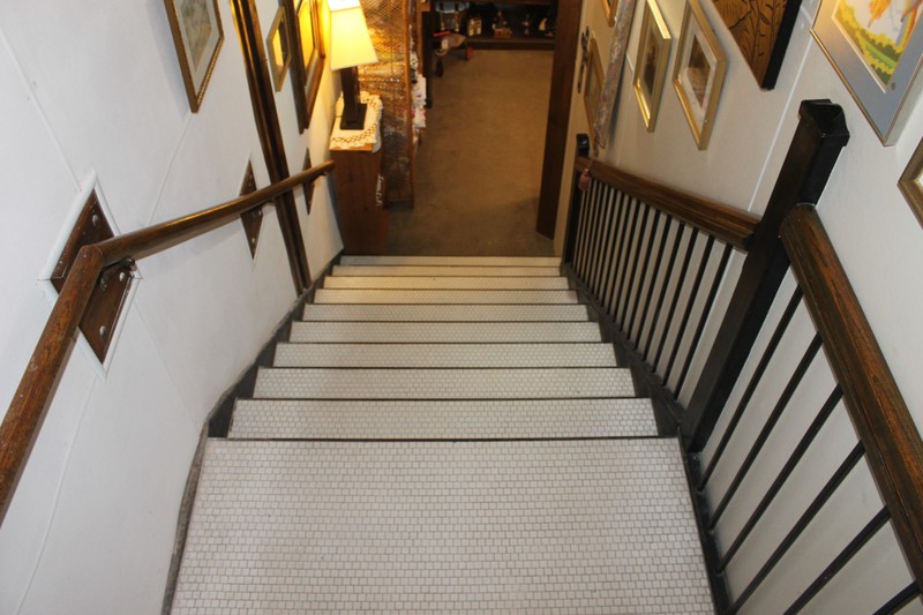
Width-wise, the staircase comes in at 101 centimetres.
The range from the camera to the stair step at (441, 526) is 163 centimetres.
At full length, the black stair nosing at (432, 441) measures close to 100 centimetres.
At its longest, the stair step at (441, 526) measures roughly 102 centimetres.
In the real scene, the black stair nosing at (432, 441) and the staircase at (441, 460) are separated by 5 centimetres, point to point.
